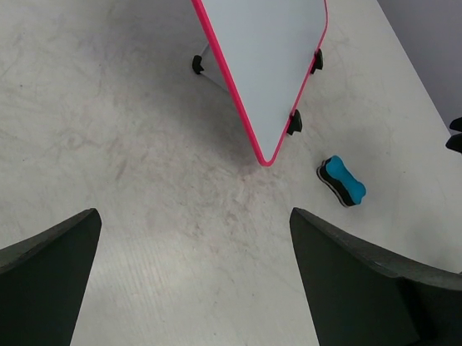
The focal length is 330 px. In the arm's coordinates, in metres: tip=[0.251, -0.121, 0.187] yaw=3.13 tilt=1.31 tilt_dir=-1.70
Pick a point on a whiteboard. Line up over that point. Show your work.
Whiteboard: at (263, 21)
Where the gripper would land: (116, 265)
Offset right in the picture ≈ 0.107 m
Offset up in the picture ≈ 0.242 m
Picture right, in the arm's axes = (cos(yaw), sin(yaw)) = (cos(3.13), sin(3.13)) = (-1.000, 0.012)
Picture up, in the arm's axes = (-sin(yaw), cos(yaw)) = (-0.012, -1.000)
Move = offset right · picture right + offset up · picture up = 0.107 · (-1.000, 0.012) + 0.242 · (-0.012, -1.000) = (-0.110, -0.241) m
Target = tip + move = (0.251, -0.121) + (-0.110, -0.241) = (0.141, -0.362) m
Length of the move = √((-0.110)² + (-0.241)²) = 0.265 m
Lined up before moving (within 0.02 m)? 0.265 ≥ 0.02, so no
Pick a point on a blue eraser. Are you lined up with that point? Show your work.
Blue eraser: at (350, 191)
Where the gripper would land: (116, 265)
Offset right in the picture ≈ 0.305 m
Offset up in the picture ≈ 0.114 m
Picture right, in the arm's axes = (cos(yaw), sin(yaw)) = (cos(3.13), sin(3.13)) = (-1.000, 0.012)
Picture up, in the arm's axes = (-sin(yaw), cos(yaw)) = (-0.012, -1.000)
Move = offset right · picture right + offset up · picture up = 0.305 · (-1.000, 0.012) + 0.114 · (-0.012, -1.000) = (-0.306, -0.110) m
Target = tip + move = (0.251, -0.121) + (-0.306, -0.110) = (-0.055, -0.231) m
Length of the move = √((-0.306)² + (-0.110)²) = 0.325 m
Lined up (within 0.02 m)? 0.325 ≥ 0.02, so no
